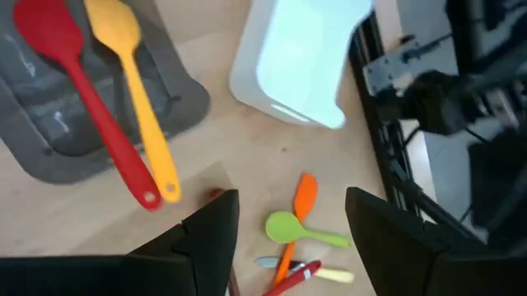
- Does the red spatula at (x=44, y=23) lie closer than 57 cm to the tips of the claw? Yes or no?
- yes
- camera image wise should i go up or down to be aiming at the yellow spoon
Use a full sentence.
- In the wrist camera frame, the gripper points at the yellow spoon by going up.
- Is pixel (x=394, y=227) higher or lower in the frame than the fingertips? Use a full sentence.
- In the frame, pixel (x=394, y=227) appears lower than the fingertips.
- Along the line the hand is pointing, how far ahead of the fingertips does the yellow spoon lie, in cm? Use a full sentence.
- For the fingertips to be even with the yellow spoon, the arm must advance 16.8 cm.
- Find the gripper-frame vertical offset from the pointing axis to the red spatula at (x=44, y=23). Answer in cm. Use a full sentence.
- The up/down move of the end effector in its own frame that lines it up with the red spatula at (x=44, y=23) is 8.0 cm up.
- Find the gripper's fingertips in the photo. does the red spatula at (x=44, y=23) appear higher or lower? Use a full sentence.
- The red spatula at (x=44, y=23) is higher in the photo.
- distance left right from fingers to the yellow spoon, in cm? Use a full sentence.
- To line the gripper up with the yellow spoon, it needs to move 14.7 cm left.
